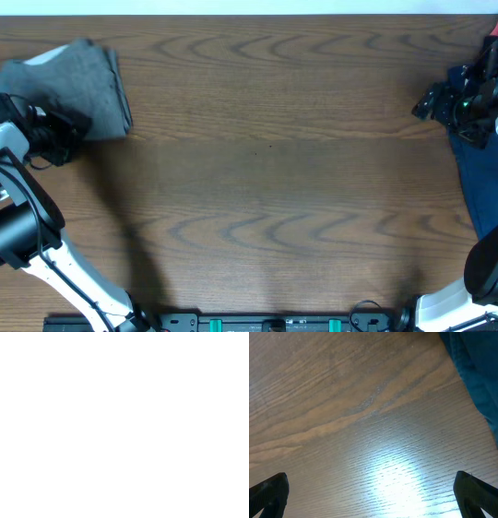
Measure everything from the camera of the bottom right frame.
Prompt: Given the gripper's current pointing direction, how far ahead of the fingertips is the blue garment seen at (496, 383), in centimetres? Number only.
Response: 10.9

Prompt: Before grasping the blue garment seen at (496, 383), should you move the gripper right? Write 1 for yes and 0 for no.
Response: 1

